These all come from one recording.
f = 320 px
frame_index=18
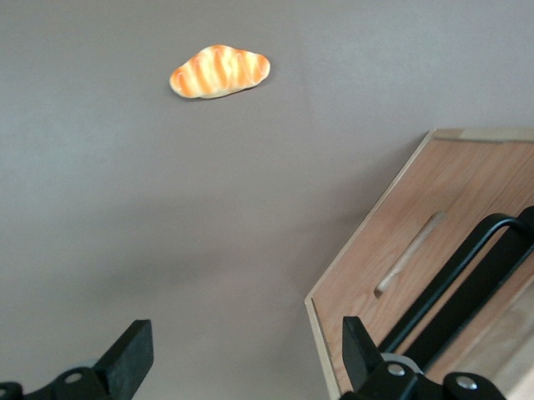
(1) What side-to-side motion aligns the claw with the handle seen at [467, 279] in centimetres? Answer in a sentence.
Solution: I'd say 17.6 centimetres to the right.
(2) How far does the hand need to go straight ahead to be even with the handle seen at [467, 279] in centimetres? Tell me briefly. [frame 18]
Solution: Approx. 9.8 centimetres.
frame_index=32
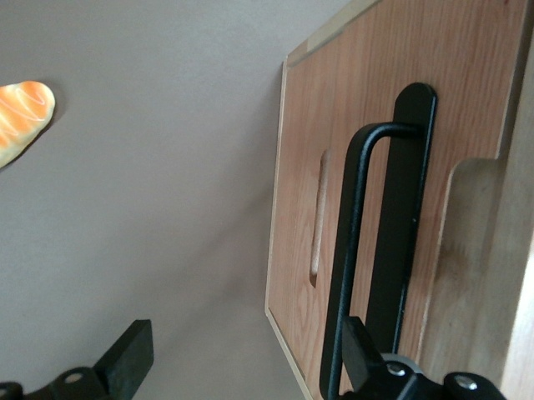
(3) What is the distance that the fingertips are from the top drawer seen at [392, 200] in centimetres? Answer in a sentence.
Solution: It measures 9.6 centimetres.
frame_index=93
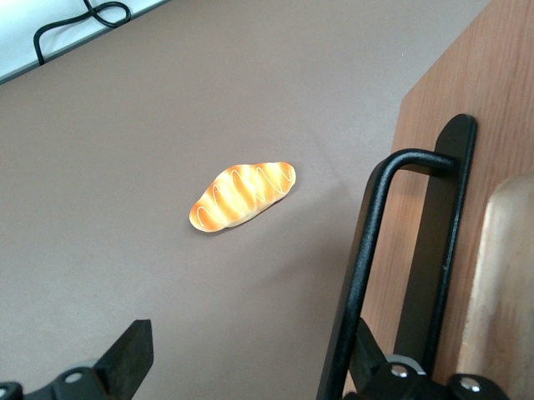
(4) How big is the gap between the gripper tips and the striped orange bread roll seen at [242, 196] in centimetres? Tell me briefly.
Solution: roughly 21.3 centimetres
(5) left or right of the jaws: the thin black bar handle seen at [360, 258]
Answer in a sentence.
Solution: That's right.
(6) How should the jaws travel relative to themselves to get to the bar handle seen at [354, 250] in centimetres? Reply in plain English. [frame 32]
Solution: Approximately 5.3 centimetres to the right, 3.1 centimetres up and 0.1 centimetres back.
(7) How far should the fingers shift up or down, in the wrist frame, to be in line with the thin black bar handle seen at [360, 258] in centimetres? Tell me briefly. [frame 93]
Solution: Just 3.5 centimetres up.
